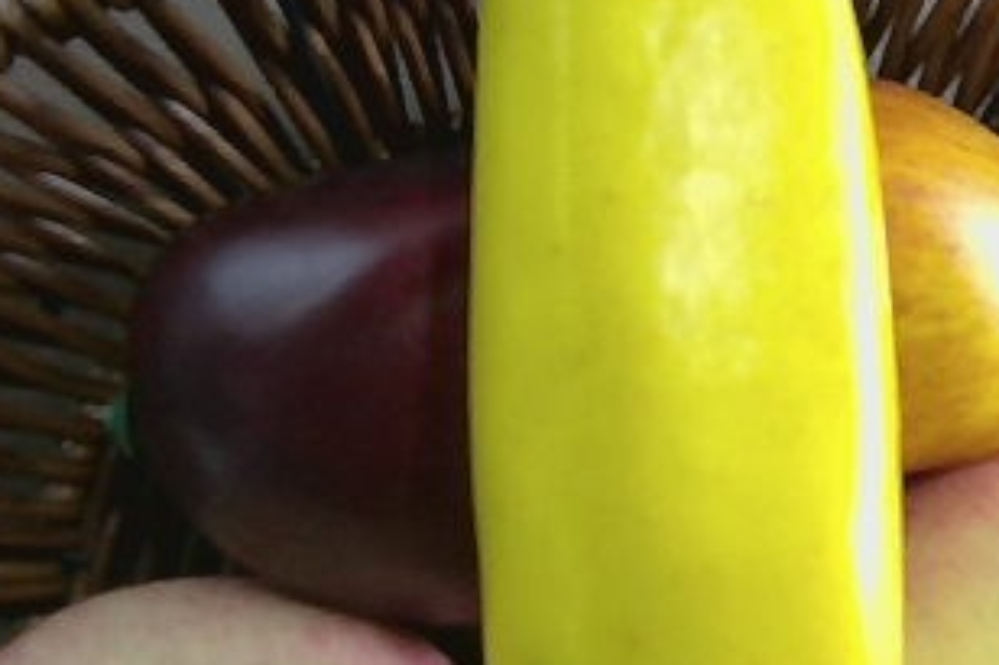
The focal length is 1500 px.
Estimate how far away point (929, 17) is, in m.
0.202
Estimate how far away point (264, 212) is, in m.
0.176
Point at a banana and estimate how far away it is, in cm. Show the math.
Location: (679, 329)
Endpoints: (471, 315), (886, 301)
Apparent size = √((886 − 471)² + (315 − 301)²) = 415 px
Physical size ≈ 3.9 cm
Depth = focal length × physical size ÷ apparent size = 1500 × 3.9 ÷ 415 = 14.1 cm
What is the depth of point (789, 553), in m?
0.128
